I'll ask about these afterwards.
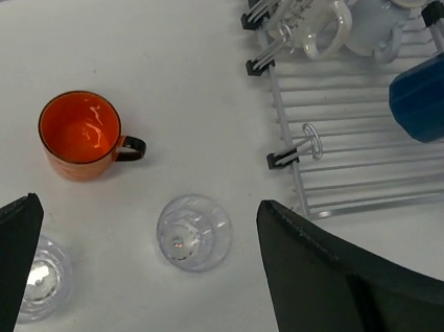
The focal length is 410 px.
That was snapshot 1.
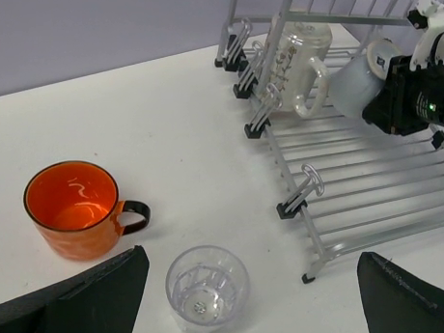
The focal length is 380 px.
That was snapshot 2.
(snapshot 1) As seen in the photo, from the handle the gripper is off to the right.
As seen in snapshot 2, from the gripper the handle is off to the right.
